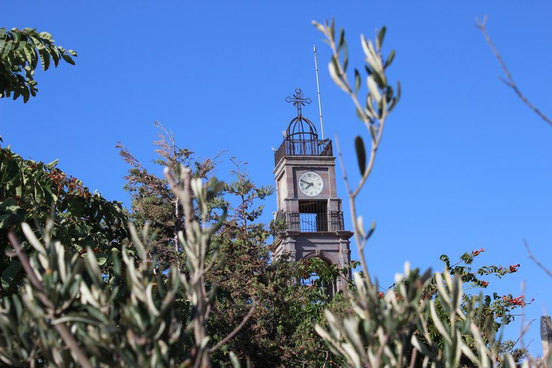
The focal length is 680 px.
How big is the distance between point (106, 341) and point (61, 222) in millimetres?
4281

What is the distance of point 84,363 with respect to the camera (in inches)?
94.8

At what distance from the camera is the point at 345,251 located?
112ft

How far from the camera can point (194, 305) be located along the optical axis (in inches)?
107

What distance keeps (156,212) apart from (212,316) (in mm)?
10757

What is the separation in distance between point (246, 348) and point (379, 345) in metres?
12.5

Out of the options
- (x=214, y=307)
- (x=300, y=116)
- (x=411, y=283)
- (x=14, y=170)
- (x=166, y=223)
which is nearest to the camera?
(x=411, y=283)

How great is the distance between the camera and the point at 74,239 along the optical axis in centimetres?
665

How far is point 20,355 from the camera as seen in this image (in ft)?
9.45

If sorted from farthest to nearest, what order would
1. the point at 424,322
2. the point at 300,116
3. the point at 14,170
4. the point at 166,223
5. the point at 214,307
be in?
1. the point at 300,116
2. the point at 166,223
3. the point at 214,307
4. the point at 14,170
5. the point at 424,322

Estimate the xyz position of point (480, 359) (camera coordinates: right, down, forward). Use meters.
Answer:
(0.87, 0.74, 2.88)

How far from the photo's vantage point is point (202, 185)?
115 inches

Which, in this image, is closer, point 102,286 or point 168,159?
point 102,286

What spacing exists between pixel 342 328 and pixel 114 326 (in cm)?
87

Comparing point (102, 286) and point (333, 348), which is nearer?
point (102, 286)

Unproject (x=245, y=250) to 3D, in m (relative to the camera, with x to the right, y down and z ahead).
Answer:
(-0.77, 1.67, 16.97)

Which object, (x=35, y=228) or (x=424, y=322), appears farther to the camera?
(x=35, y=228)

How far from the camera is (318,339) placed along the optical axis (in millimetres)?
14125

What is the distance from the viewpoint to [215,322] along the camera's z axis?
50.0 ft

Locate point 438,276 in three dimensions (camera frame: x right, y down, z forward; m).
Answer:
(0.74, 0.42, 3.10)

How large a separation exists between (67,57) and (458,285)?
532 cm

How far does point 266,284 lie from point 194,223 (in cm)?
1421

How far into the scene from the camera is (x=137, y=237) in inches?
116
